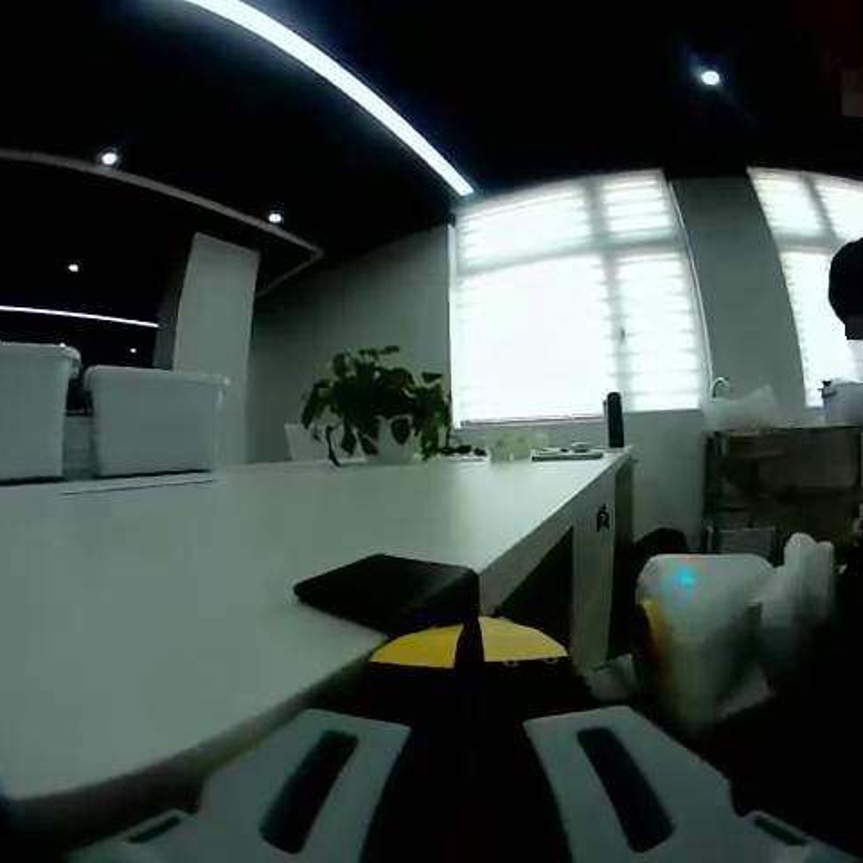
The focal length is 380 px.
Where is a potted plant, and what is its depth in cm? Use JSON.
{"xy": [371, 400], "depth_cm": 96.6}
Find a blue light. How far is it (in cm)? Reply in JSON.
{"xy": [685, 579], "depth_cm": 10.5}
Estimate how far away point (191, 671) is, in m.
0.06
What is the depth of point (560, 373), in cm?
237.6
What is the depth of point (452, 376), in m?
2.68
